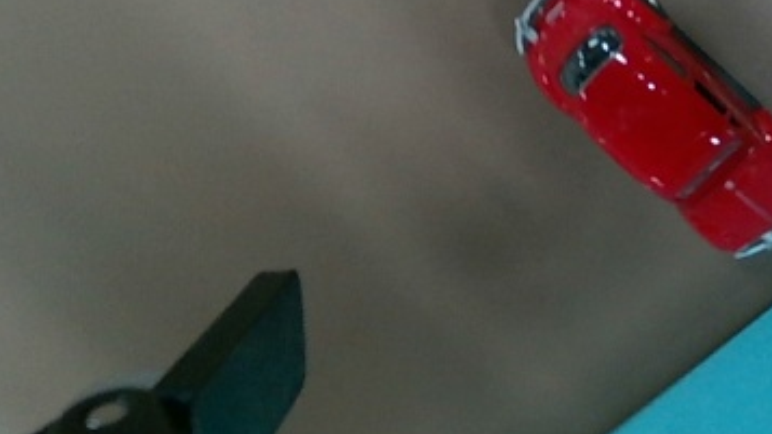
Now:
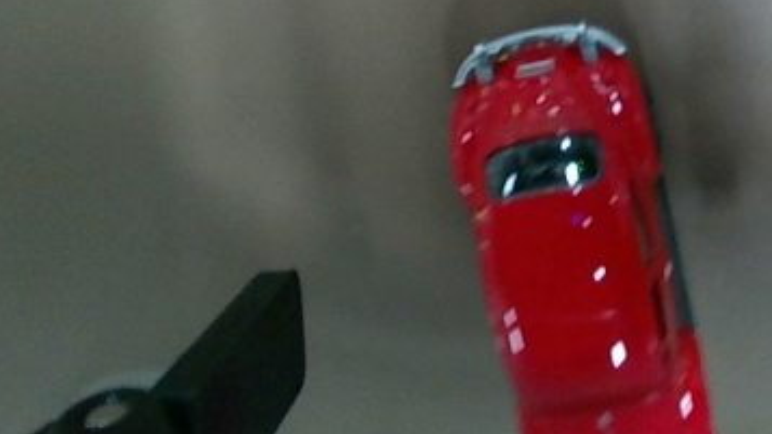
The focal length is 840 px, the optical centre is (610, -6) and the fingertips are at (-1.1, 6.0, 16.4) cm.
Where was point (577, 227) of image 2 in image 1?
[634, 81]
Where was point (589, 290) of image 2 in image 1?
[665, 113]
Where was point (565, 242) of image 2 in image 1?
[630, 93]
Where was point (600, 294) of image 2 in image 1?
[673, 111]
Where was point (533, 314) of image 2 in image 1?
[642, 145]
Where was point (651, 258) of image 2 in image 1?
[686, 71]
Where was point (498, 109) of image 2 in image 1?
[548, 47]
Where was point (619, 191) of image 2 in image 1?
[643, 46]
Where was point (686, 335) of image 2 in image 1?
[756, 111]
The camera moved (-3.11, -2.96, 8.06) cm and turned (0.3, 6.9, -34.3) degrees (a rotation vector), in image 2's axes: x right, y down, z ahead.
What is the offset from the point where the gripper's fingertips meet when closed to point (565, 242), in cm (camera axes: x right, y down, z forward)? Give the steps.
Match in image 1: (630, 93)
Lens distortion: small
Without the rotation = (630, 93) rotated by (-0.3, -6.9, 34.3) degrees = (473, 62)
Disparity in y = 62 - 242 = -180 px
Pixels from centre = 62 - (-6) = 68 px
Depth = (focal length * move down - pixels from centre * move ahead) / disparity = (840 * (-2.96) - 68 * 8.06) / (-180) = (-2486.4 - 548.08) / (-180) = -3034.48 / (-180) = 16.9 cm
Right of the camera = (x - centre x) * depth / focal length = (565 - 610) * 16.9 / 840 = -0.9 cm
Down from the camera = (y - centre y) * depth / focal length = (242 - (-6)) * 16.9 / 840 = 5.0 cm
Offset = (right, down, depth) - fingertips = (-0.9, 5.0, 16.9) - (-1.1, 6.0, 16.4) = (0.2, -1.0, 0.5) cm
If I closed now, would that point be between the fingertips? maybe
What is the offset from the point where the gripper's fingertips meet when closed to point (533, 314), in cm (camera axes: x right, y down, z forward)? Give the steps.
Match in image 1: (642, 145)
Lens distortion: small
Without the rotation = (642, 145) rotated by (-0.3, -6.9, 34.3) degrees = (454, 113)
Disparity in y = 113 - 314 = -201 px
Pixels from centre = 113 - (-6) = 119 px
Depth = (focal length * move down - pixels from centre * move ahead) / disparity = (840 * (-2.96) - 119 * 8.06) / (-201) = (-2486.4 - 959.14) / (-201) = -3445.54 / (-201) = 17.1 cm
Right of the camera = (x - centre x) * depth / focal length = (533 - 610) * 17.1 / 840 = -1.6 cm
Down from the camera = (y - centre y) * depth / focal length = (314 - (-6)) * 17.1 / 840 = 6.5 cm
Offset = (right, down, depth) - fingertips = (-1.6, 6.5, 17.1) - (-1.1, 6.0, 16.4) = (-0.5, 0.5, 0.7) cm
If I closed now, would that point be between the fingertips? maybe
